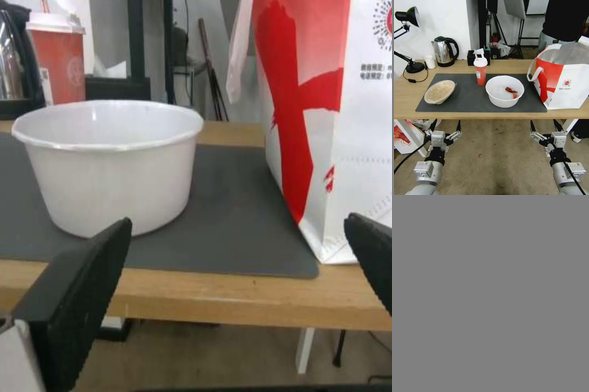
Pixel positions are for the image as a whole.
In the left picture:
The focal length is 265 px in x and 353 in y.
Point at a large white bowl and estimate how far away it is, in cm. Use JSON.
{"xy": [109, 163], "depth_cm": 26.7}
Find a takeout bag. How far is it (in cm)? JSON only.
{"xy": [378, 119], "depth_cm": 25.8}
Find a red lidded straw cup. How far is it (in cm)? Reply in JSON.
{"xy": [59, 60], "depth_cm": 44.6}
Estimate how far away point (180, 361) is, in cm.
120.3
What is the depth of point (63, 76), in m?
0.456
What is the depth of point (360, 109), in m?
0.258
